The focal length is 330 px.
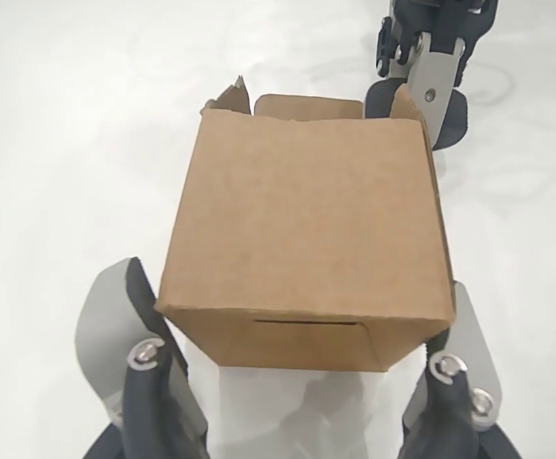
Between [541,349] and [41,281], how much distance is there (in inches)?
10.54

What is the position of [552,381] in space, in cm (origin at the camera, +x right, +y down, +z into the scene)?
(13.3, 7.2, 13.5)

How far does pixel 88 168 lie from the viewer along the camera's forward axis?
0.750 ft

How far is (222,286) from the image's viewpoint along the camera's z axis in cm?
9.0

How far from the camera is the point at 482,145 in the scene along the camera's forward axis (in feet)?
0.75

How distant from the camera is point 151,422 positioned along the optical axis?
67 mm

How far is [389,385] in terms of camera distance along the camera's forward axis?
14.0 centimetres

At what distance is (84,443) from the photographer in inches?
5.22

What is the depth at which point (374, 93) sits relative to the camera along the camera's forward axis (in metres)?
0.18

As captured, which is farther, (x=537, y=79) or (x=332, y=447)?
(x=537, y=79)

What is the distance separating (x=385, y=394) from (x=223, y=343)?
0.08m

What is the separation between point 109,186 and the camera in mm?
219

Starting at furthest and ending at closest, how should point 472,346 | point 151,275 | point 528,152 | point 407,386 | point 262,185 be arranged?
point 528,152 → point 151,275 → point 407,386 → point 262,185 → point 472,346

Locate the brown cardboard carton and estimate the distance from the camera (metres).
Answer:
[310,218], 0.101 metres

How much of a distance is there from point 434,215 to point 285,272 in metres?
0.05

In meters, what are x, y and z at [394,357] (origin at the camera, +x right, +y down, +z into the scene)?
(0.044, 0.048, 0.115)

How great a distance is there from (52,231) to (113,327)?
15.0 cm

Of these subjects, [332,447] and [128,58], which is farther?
[128,58]
